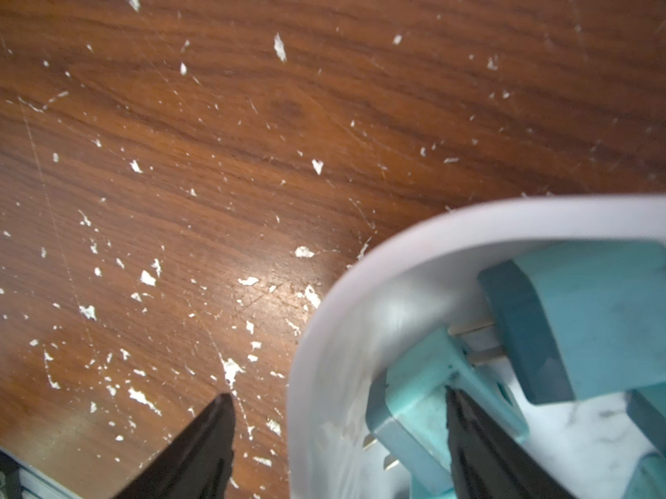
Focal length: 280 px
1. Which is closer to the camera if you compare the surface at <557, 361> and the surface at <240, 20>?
Should be the surface at <557, 361>.
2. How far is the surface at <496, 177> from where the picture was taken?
The depth is 10.5 cm.
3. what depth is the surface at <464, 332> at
It's roughly 11.1 cm from the lens.
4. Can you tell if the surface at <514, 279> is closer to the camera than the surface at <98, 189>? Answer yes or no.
Yes
